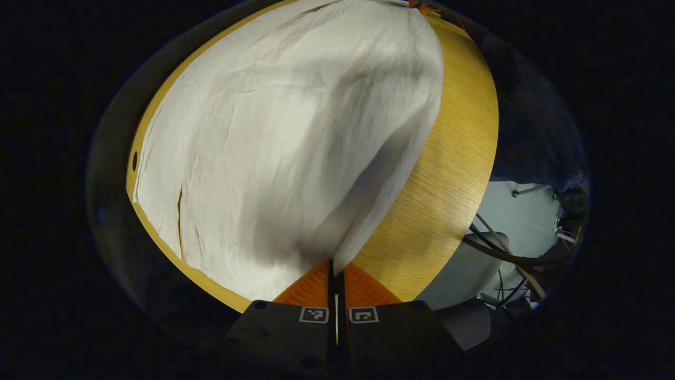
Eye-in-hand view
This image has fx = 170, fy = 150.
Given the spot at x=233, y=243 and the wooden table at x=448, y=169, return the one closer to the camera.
Looks like the wooden table at x=448, y=169.

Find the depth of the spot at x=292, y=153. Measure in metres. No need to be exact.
Around 0.13 m.

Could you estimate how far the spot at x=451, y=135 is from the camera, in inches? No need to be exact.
It's roughly 5 in from the lens.

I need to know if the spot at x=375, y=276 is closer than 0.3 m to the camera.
Yes

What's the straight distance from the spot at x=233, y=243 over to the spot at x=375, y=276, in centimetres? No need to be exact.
I'd say 16 cm.

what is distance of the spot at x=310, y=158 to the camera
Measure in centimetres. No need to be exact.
Estimated at 13 cm.

